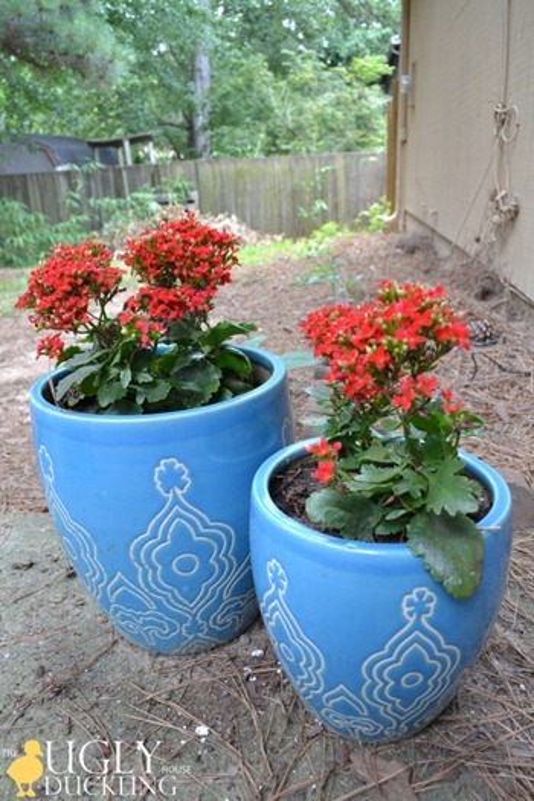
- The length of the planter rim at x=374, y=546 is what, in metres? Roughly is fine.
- 0.21 metres
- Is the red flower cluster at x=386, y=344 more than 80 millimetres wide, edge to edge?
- Yes
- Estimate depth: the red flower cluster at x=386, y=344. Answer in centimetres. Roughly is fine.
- 67 centimetres
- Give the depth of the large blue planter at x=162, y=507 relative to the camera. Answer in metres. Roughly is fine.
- 0.81 metres
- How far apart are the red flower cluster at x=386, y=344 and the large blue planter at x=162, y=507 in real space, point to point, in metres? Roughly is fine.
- 0.27 metres
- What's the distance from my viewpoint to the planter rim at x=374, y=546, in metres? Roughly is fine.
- 0.68 metres
